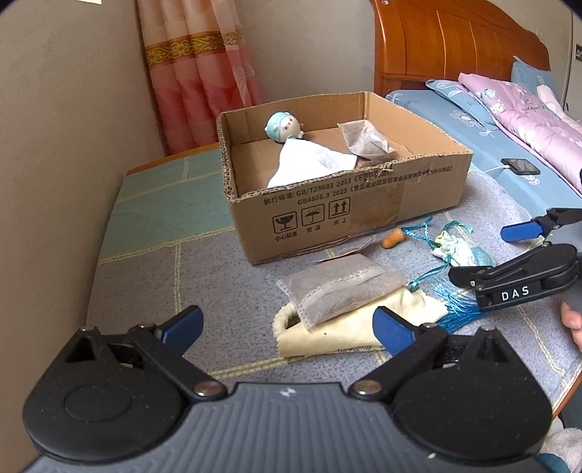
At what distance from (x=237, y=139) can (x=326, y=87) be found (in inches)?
38.09

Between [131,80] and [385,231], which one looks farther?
[131,80]

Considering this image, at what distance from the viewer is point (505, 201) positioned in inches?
10.73

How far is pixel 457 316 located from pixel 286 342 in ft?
0.459

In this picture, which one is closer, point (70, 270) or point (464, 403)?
point (464, 403)

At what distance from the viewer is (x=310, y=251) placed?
0.252 metres

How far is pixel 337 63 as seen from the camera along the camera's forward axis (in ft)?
3.423

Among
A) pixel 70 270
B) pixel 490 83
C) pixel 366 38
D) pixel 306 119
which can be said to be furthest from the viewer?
pixel 366 38

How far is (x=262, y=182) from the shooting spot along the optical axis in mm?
301

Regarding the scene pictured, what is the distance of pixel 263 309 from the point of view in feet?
0.711

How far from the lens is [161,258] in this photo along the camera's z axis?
26.3 cm

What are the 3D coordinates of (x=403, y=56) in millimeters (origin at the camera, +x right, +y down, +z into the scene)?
(512, -824, 897)

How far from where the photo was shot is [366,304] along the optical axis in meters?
0.182

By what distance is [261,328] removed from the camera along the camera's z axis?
205mm

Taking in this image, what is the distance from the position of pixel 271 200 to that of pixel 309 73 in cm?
114.1

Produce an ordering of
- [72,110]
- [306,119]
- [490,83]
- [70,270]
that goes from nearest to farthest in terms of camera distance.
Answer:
1. [70,270]
2. [72,110]
3. [306,119]
4. [490,83]

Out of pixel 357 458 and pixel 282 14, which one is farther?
pixel 282 14

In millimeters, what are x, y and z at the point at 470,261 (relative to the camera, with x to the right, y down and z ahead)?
(162, 14, 201)

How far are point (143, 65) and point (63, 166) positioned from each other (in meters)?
0.543

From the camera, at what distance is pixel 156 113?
678 mm

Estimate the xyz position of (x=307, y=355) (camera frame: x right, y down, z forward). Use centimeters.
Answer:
(1.4, 7.9, 18.2)

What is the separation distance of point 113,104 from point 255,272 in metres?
0.436

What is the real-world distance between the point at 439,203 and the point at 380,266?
0.122m
